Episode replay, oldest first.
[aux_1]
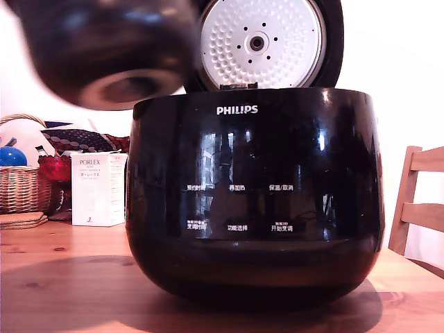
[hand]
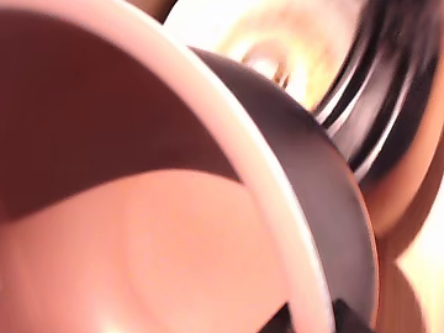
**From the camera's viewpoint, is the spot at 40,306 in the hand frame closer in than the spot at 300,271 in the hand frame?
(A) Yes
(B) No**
B

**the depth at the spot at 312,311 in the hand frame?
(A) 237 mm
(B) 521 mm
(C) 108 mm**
C

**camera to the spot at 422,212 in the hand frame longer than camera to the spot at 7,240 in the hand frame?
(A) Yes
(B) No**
A

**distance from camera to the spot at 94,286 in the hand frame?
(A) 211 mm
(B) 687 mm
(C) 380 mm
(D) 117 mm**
A

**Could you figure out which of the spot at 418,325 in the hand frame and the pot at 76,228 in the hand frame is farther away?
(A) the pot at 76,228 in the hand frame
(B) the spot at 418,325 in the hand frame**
B

